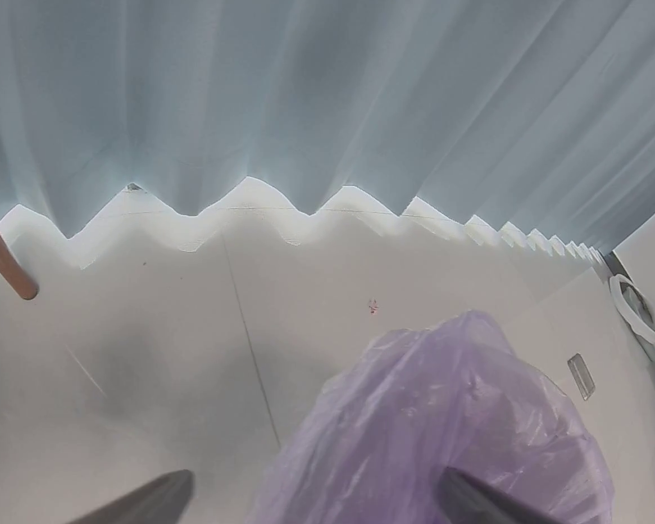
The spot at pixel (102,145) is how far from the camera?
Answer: Roughly 32.0 cm.
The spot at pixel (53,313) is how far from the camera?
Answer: Roughly 27.5 cm.
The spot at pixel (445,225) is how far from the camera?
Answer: Roughly 75.4 cm.
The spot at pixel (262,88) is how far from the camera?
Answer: Roughly 38.2 cm.
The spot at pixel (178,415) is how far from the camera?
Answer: Roughly 26.0 cm.
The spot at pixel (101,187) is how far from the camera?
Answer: Roughly 35.3 cm.
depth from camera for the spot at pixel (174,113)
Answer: Approximately 30.3 cm.
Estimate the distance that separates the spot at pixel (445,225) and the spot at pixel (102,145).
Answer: Looks like 74.6 cm.
